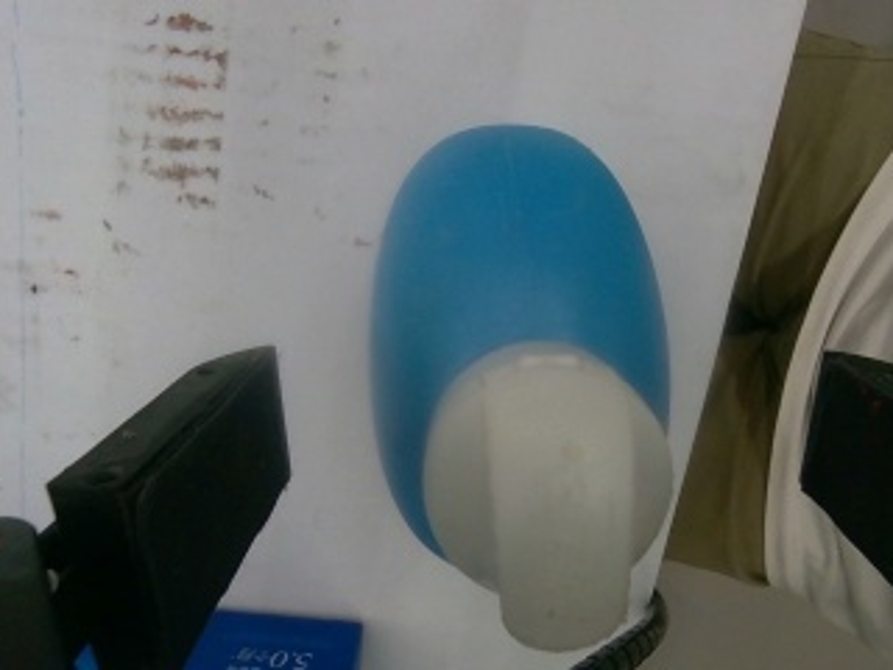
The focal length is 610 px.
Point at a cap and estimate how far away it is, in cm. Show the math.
Pixel: (548, 489)
Endpoints: (458, 378), (630, 579)
Span in the image = sqrt((630 - 458)**2 + (579 - 378)**2) = 265 px
Real span ~ 3.4 cm
Distance from the camera = focal length * real span / span in the image = 610 * 3.4 / 265 = 7.8 cm
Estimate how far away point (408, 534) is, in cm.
29.4
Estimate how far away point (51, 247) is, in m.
0.252
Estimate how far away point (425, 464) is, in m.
0.086
